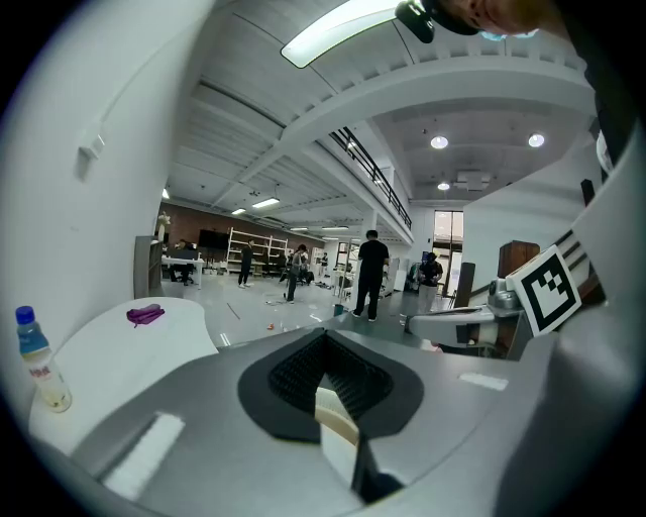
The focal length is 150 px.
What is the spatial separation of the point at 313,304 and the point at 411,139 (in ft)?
19.92

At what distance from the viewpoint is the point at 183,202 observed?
13.086ft

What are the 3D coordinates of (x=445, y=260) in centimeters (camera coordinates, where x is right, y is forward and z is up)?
(567.9, 581.9, -23.1)

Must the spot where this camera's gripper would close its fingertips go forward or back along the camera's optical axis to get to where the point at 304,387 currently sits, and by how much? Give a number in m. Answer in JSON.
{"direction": "back", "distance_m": 0.034}

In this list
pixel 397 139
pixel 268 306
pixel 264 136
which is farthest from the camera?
pixel 397 139

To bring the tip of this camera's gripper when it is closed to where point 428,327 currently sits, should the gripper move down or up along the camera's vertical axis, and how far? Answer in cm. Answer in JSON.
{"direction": "down", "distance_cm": 2.9}

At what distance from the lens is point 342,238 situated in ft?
18.84

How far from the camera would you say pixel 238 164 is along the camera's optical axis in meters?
2.42

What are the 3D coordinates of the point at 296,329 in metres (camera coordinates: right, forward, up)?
(-0.408, 2.296, -1.212)

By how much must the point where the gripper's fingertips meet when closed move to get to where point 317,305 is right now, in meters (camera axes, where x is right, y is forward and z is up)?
(-0.116, 3.855, -1.307)

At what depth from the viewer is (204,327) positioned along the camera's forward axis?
495 mm

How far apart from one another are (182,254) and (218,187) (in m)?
2.02

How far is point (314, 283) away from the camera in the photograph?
20.289 ft

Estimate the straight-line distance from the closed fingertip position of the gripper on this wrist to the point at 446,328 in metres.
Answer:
0.13

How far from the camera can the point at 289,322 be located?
108.25 inches

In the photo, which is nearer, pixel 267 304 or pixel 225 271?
pixel 267 304

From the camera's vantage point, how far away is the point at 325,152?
199.6 cm

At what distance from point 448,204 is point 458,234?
1.47 metres

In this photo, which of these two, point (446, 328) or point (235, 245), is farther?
point (235, 245)

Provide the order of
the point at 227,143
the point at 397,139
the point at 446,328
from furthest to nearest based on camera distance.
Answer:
the point at 397,139, the point at 227,143, the point at 446,328

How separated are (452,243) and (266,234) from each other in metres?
8.20

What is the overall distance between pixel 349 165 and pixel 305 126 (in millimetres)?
1258

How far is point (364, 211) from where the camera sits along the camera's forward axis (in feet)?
11.54

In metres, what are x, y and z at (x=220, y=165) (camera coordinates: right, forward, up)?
(-1.992, 2.418, 1.780)

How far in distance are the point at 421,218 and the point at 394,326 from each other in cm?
605.0

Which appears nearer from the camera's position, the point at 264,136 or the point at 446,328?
the point at 446,328

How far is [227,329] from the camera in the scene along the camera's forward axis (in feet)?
6.69
